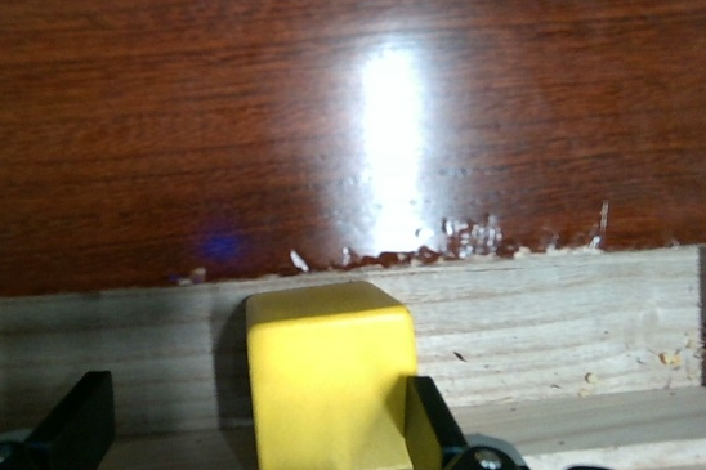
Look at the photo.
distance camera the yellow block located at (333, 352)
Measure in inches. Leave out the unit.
5.7
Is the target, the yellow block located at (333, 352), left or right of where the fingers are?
right
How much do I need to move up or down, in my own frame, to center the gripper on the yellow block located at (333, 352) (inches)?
up 0.8
